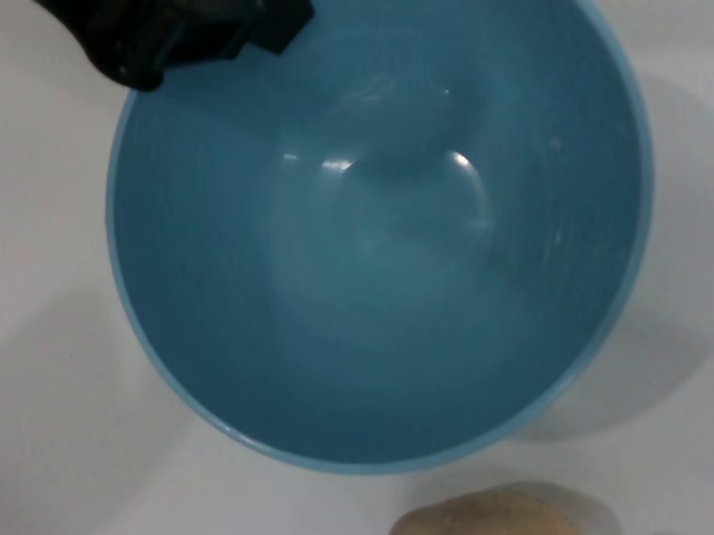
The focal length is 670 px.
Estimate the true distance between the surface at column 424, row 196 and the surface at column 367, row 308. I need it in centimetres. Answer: Approx. 5cm
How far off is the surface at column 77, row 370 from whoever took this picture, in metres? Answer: Approx. 0.35m
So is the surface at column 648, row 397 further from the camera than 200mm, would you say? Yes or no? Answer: Yes
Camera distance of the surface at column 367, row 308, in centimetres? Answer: Approx. 28cm
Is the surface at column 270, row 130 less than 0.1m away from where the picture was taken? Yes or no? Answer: No
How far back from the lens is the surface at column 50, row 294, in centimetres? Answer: Approx. 37cm
